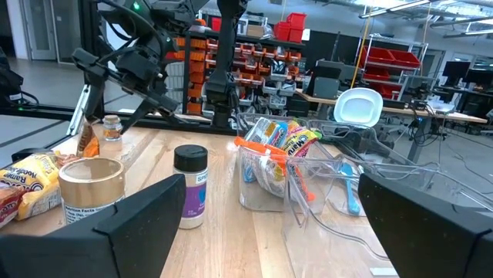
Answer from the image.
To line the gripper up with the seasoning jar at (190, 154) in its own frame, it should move 8.6 cm left and 7.3 cm down.
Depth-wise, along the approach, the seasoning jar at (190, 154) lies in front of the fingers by 20.0 cm.
